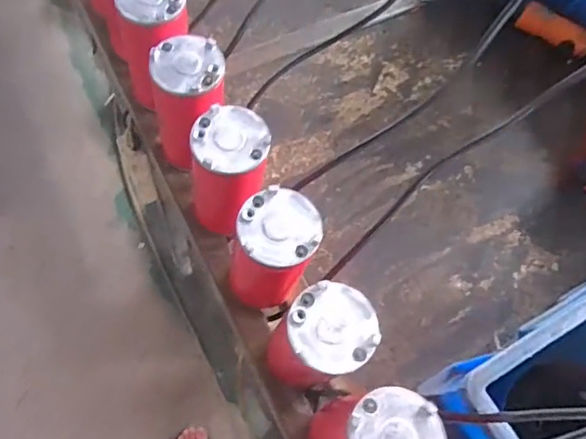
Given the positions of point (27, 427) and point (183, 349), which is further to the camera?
point (27, 427)

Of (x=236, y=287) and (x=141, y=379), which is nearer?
(x=236, y=287)

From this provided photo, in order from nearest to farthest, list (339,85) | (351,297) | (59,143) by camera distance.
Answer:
(351,297) → (339,85) → (59,143)

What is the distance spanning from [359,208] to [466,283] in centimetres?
16.1

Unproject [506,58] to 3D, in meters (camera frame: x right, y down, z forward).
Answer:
(0.320, -0.244, 0.777)

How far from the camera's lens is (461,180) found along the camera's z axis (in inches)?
27.07

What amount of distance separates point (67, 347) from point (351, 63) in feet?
5.202

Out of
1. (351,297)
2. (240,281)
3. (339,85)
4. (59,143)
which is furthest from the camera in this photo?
(59,143)

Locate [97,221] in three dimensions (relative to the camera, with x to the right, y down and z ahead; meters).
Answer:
(-0.668, 0.008, 1.607)

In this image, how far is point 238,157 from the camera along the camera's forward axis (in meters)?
0.462

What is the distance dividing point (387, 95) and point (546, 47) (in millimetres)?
273

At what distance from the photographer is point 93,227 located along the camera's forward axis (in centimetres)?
160.0

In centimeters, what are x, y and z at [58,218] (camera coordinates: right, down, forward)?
(-79.7, -0.3, 158.7)

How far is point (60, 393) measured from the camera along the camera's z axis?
71.32 inches

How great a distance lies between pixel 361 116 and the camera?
0.708 m

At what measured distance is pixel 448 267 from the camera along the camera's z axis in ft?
2.103

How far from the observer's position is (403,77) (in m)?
0.749

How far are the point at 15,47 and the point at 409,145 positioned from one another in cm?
161.3

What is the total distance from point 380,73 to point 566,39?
291 millimetres

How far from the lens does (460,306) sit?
0.622 m

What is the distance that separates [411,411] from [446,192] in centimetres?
36.1

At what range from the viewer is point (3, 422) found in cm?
173.4
